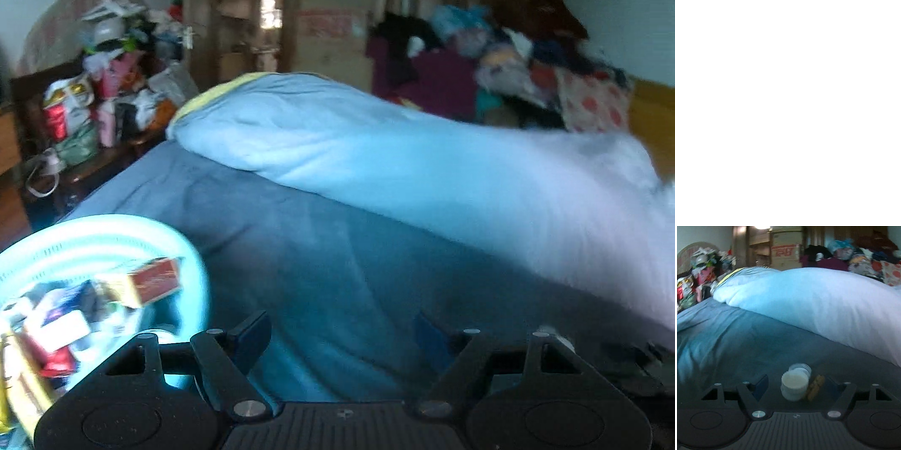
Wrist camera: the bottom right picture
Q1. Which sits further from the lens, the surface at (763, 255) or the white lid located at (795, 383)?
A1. the surface at (763, 255)

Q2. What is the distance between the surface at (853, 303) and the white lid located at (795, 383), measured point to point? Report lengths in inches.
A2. 10.6 inches

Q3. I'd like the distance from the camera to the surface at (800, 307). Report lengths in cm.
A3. 38.4 centimetres

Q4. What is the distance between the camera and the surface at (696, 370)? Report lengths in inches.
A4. 8.3 inches

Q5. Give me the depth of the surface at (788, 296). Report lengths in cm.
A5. 41.0 centimetres

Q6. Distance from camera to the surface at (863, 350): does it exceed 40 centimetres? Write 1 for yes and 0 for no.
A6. 0

